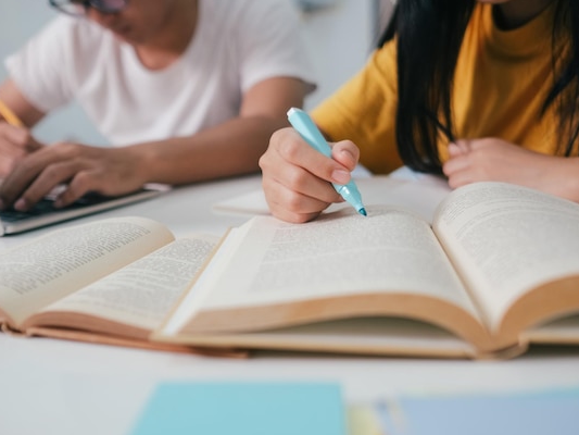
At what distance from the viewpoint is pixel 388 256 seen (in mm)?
384

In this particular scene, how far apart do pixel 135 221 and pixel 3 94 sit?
1.01 meters

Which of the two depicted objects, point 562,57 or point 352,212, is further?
point 562,57

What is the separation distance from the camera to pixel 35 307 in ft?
1.34

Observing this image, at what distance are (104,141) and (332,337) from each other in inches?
89.3

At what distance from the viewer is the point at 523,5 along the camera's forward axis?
94 cm

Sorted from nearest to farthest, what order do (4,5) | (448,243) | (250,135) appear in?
(448,243) < (250,135) < (4,5)

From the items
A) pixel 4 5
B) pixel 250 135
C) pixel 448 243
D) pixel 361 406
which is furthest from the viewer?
pixel 4 5

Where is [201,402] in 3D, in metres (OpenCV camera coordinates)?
(-0.04, 0.09, 0.30)

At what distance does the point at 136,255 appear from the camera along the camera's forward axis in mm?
520

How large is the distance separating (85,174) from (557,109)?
0.67 metres

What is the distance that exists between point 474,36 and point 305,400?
81 centimetres

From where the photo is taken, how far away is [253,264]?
42cm

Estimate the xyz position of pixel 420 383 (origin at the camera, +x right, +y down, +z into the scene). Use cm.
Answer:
(7, 9, 32)

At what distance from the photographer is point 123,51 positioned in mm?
1324

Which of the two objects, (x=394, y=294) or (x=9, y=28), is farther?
(x=9, y=28)

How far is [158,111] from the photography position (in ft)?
4.44

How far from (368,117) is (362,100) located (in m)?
0.03

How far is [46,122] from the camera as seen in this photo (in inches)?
93.7

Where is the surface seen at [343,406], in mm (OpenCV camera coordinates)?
(26, 91, 291)

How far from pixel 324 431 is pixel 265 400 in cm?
4

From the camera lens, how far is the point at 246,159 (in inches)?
40.8

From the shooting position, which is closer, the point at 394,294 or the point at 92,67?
the point at 394,294
